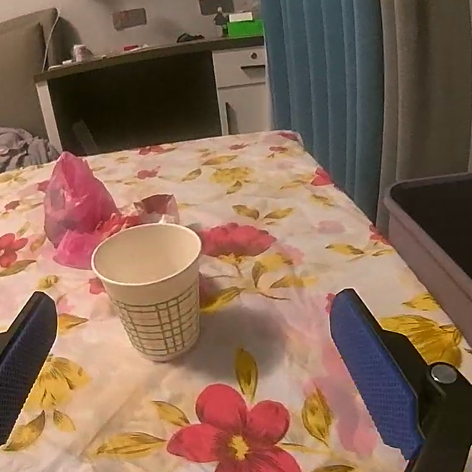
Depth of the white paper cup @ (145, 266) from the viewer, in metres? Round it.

It's about 0.25 metres away.

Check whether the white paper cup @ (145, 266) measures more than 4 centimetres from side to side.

yes

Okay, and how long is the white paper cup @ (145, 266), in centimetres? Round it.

I make the white paper cup @ (145, 266) about 9 centimetres.

